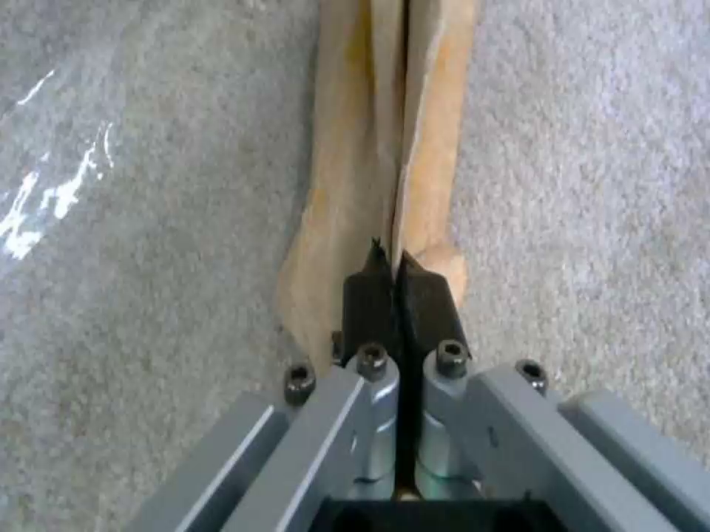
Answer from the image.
Work out whether point (x=384, y=457) or the tan paper bag seen at (x=370, y=147) is the more distant one.
tan paper bag seen at (x=370, y=147)
Estimate the camera's range to point (x=316, y=469). Measure in centimeters. Number only.
6.3
Seen from the camera, which is farther off, point (x=356, y=291) or point (x=139, y=86)?
point (x=139, y=86)
For point (x=180, y=220) and point (x=468, y=149), whose distance to the camera is larger?
point (x=468, y=149)
Are the camera and point (x=32, y=200) separated by more than 26 centimeters? Write 1 for yes and 0 for no.
0
